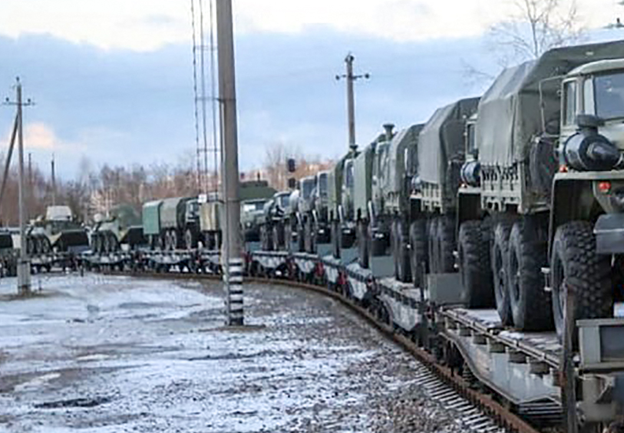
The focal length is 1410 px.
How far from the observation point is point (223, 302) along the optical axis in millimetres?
35785

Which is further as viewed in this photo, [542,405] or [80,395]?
[80,395]

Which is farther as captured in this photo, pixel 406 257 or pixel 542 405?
pixel 406 257

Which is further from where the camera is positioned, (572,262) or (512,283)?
(512,283)

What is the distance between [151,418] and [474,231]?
4.00 m

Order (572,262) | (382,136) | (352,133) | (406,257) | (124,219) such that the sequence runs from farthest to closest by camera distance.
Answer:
(124,219) → (352,133) → (382,136) → (406,257) → (572,262)

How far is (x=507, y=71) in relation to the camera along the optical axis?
14.0m

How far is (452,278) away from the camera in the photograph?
15985 millimetres

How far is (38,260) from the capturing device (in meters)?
65.4

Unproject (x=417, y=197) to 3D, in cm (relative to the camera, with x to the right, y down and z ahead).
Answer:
(147, -27, 1957)

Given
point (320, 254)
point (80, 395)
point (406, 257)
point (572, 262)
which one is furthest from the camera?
point (320, 254)

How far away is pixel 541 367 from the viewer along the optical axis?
10.4 m

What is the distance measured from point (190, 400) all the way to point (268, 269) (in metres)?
27.9

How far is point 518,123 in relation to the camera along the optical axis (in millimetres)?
12658

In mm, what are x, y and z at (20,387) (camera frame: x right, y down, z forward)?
(-3844, 2268, 18740)

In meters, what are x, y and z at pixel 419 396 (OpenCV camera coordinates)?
(1.20, 2.03, 15.76)

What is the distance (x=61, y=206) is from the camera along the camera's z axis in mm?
78857

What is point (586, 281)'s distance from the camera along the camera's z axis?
33.7 feet

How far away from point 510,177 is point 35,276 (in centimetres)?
5126

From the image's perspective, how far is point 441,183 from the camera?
1752cm

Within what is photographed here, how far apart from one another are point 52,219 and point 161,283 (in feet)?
76.7

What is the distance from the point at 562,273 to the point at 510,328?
80.9 inches

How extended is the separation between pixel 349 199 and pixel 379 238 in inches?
162
